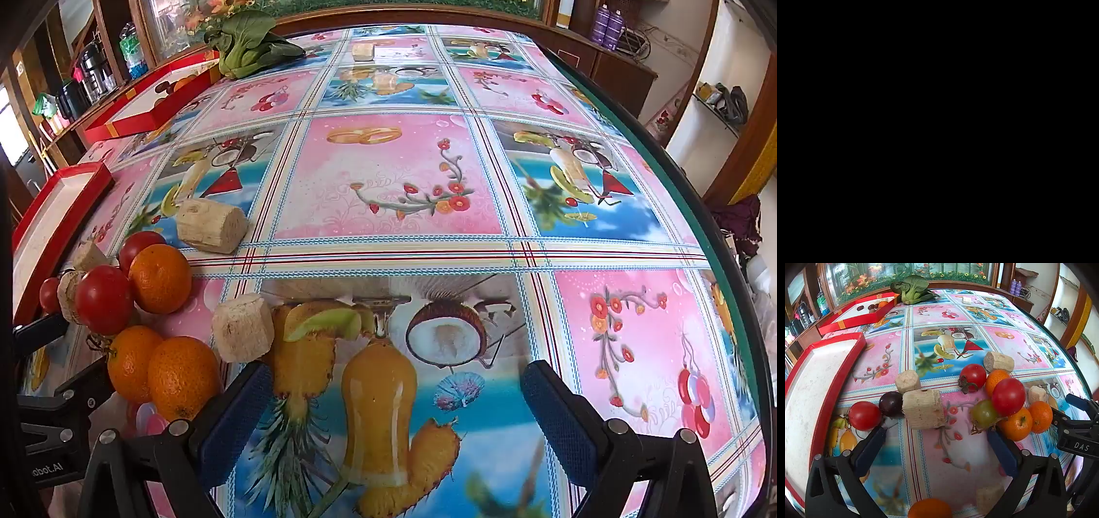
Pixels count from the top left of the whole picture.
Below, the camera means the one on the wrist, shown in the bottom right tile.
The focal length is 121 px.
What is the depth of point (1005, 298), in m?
0.40
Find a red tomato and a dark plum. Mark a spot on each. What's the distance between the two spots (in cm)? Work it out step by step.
Red tomato: pixel (864, 415), depth: about 9.5 cm
Dark plum: pixel (890, 403), depth: about 10.3 cm
Gap in the image plane: about 2.7 cm
Depth gap = 10.3 - 9.5 = 0.8 cm
Straight-line distance = sqrt(gap in the image plane^2 + depth gap^2) = sqrt(2.7^2 + 0.8^2) = 2.8 cm
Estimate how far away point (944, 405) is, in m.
0.13
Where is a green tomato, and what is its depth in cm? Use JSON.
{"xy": [984, 413], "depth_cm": 10.0}
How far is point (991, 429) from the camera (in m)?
0.10
